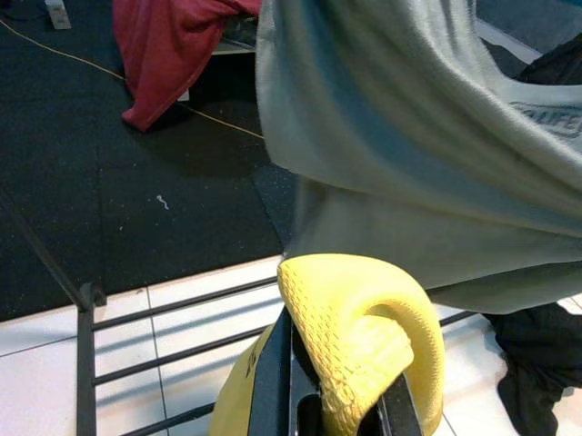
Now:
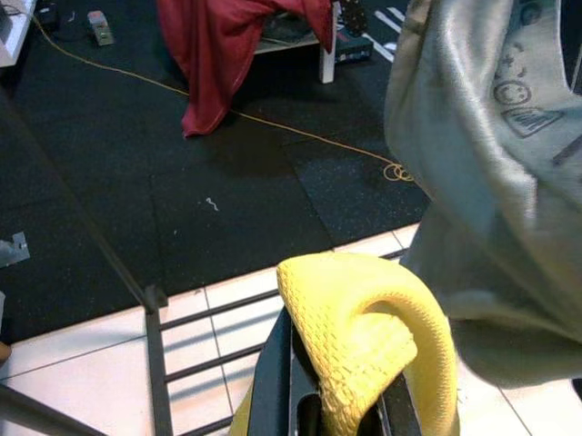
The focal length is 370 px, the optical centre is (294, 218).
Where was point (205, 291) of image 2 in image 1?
[147, 290]
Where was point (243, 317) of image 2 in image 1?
[185, 319]
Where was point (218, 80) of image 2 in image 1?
[177, 76]
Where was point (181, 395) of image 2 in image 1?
[111, 399]
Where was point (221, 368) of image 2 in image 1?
[158, 370]
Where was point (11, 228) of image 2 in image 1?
out of view
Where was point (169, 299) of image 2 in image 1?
[108, 298]
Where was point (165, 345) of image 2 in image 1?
[98, 346]
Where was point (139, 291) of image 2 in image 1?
[72, 288]
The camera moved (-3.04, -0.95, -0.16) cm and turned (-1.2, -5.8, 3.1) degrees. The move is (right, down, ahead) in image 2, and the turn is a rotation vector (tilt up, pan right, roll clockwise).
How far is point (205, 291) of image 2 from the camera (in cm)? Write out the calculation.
Match in image 1: (147, 290)
Lens distortion: small
With the camera's turn undone = (147, 290) rotated by (1.2, 5.8, -3.1) degrees = (193, 286)
Disparity in x = 193 - 205 = -12 px
Pixels from centre = 193 - 294 = -101 px
Depth = (focal length * move right - pixels from centre * move ahead) / disparity = (370 * (-3.04) - (-101) * (-0.16)) / (-12) = (-1124.8 - 16.16) / (-12) = -1140.96 / (-12) = 95.1 cm
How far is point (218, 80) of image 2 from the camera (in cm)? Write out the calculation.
Match in image 1: (177, 76)
Lens distortion: small
With the camera's turn undone = (177, 76) rotated by (1.2, 5.8, -3.1) degrees = (209, 76)
Disparity in x = 209 - 218 = -9 px, too small to triangulate
Depth by eye ~ 122.2 cm
